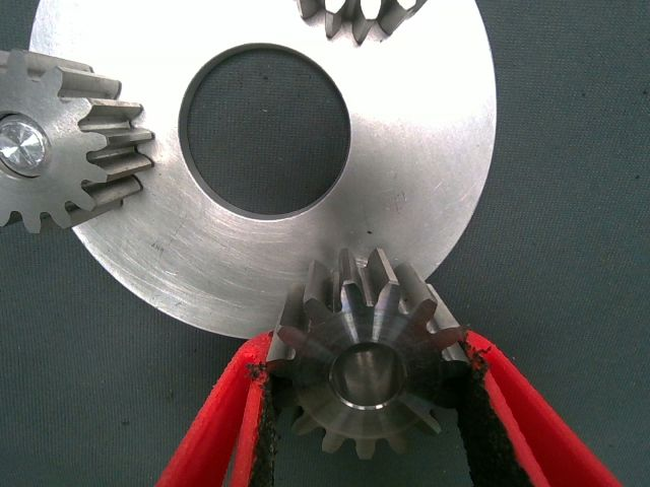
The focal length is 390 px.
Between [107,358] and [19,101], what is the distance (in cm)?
9.7

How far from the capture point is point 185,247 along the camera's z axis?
13.0 centimetres

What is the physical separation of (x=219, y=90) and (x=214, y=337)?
0.086 metres

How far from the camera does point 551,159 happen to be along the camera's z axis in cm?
12.9

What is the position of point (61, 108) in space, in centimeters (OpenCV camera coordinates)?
(-6.3, -3.4, 9.1)

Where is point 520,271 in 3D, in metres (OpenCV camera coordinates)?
(0.070, 0.007, 0.141)

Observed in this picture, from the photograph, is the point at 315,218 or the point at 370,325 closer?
the point at 370,325

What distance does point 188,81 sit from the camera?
0.374ft

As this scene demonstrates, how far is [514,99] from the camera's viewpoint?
0.122 metres

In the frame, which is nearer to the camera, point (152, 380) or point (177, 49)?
point (177, 49)

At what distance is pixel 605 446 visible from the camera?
16.8 cm

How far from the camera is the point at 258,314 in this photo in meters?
0.137

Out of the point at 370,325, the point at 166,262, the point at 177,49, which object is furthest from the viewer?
the point at 166,262

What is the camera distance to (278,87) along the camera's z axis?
12.1 centimetres

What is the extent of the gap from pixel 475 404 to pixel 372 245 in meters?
0.063

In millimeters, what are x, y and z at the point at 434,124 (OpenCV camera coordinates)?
(32, -39, 119)

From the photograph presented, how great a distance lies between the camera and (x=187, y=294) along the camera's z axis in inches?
5.34

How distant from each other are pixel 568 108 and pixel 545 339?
0.085 metres

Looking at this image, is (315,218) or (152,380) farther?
(152,380)

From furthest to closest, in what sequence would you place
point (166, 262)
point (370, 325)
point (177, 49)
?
point (166, 262) > point (177, 49) > point (370, 325)

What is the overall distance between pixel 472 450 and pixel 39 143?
12.2cm

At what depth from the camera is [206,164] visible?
0.127 metres

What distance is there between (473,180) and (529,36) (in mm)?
45
